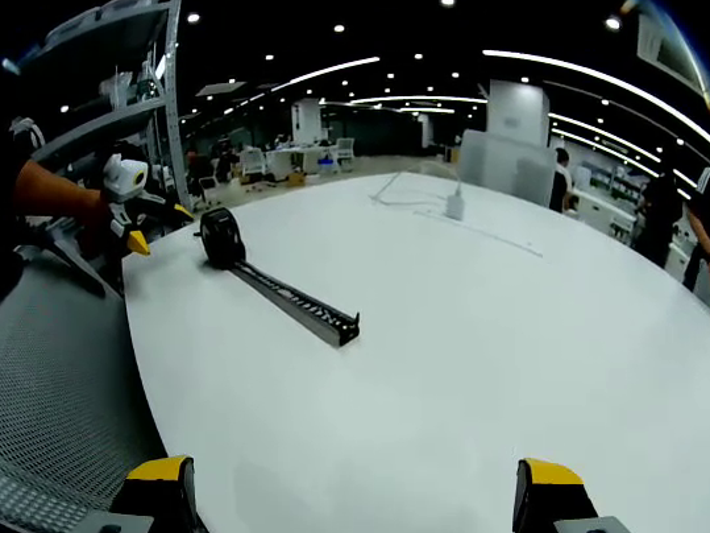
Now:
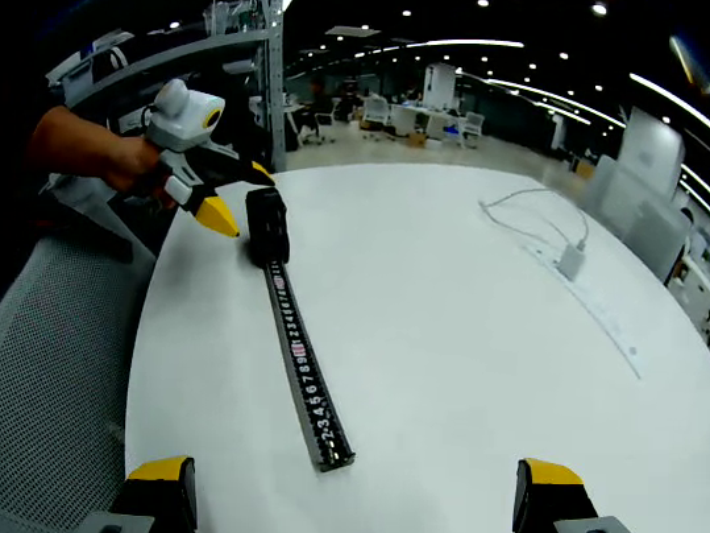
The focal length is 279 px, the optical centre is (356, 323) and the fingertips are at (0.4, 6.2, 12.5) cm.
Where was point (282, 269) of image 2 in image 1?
[245, 263]
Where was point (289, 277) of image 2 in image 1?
[253, 265]
